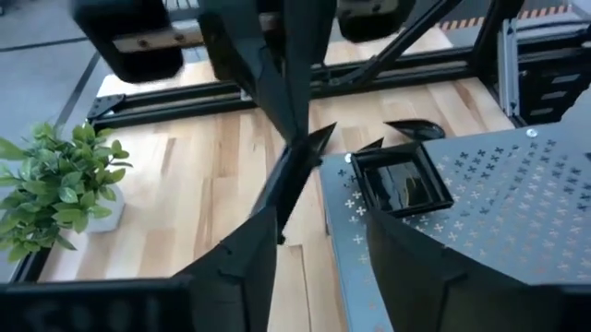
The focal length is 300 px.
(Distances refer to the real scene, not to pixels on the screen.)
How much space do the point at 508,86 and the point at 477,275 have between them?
1.864 ft

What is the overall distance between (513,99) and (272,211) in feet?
1.850

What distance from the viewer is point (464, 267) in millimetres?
65

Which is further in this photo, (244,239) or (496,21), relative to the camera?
(496,21)

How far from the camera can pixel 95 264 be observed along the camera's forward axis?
436 mm

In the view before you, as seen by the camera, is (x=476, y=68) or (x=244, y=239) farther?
(x=476, y=68)

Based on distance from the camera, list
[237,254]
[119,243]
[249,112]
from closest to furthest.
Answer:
[237,254]
[119,243]
[249,112]

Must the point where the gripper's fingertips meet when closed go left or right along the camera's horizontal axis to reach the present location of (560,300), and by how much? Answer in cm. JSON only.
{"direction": "right", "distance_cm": 2.2}

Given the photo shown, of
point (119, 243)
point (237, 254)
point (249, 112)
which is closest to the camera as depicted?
point (237, 254)

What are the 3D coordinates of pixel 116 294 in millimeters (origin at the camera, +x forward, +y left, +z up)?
(35, 22, -15)

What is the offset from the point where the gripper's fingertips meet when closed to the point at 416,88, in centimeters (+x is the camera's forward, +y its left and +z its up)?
(47.0, -21.9, 17.5)

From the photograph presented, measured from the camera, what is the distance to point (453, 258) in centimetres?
6.9

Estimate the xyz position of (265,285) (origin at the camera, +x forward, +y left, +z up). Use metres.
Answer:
(0.083, 0.009, -0.032)

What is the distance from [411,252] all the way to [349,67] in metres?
0.585

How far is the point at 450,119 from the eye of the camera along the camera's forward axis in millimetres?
509

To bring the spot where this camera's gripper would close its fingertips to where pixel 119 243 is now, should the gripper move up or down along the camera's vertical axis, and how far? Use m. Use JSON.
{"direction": "down", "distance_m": 0.093}

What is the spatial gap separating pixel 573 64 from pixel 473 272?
29.24 inches

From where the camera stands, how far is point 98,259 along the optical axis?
44.0 cm

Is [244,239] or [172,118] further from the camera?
[172,118]

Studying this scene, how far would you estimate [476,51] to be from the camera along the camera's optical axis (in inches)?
21.61

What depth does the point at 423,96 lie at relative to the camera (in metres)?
0.560

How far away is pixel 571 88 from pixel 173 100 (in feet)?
2.746

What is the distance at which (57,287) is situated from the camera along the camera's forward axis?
35 millimetres

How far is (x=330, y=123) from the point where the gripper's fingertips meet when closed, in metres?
0.456

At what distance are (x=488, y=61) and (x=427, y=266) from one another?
63.0cm

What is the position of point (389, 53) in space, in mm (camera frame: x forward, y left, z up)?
(530, -162, 205)

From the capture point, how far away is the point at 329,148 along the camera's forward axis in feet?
1.684
